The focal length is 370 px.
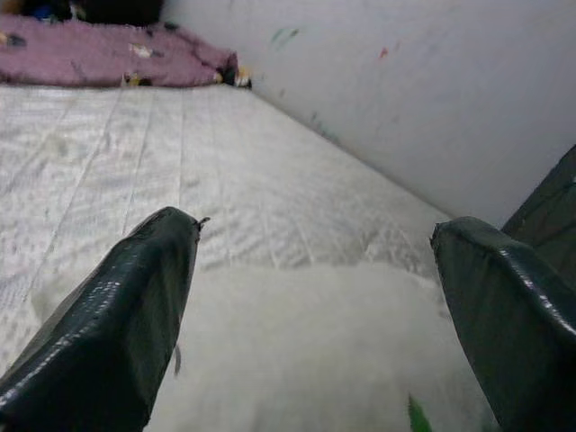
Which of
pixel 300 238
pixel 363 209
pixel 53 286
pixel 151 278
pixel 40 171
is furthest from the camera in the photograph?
pixel 363 209

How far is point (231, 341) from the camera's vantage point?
36.8 centimetres

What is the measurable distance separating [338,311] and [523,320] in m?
0.41

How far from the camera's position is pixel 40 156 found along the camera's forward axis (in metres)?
0.74

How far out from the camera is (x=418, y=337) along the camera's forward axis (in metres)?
0.49

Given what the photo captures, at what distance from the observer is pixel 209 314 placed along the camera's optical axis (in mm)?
389

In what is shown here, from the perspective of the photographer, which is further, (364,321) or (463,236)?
(364,321)

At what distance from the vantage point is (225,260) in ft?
2.31

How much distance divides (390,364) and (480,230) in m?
0.38

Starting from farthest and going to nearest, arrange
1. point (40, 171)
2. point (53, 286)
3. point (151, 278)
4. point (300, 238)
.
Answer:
point (300, 238)
point (40, 171)
point (53, 286)
point (151, 278)

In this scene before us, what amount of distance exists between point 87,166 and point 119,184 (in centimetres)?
8.0

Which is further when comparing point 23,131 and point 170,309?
point 23,131

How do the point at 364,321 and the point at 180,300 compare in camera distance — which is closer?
the point at 180,300

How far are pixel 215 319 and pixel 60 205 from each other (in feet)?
1.44

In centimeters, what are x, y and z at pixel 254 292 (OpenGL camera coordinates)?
(-4.0, -9.8, -44.4)

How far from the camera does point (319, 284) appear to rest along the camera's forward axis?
50.7cm

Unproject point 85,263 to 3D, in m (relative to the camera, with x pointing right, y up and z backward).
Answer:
(-0.315, -0.081, -0.573)

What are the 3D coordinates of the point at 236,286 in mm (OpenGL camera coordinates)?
(-63, -92, -449)

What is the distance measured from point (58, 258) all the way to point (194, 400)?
0.37 meters

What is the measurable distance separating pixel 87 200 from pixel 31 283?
21.5cm

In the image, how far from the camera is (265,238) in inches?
31.95

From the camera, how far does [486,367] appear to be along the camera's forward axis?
0.256 ft

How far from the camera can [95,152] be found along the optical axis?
0.82 meters
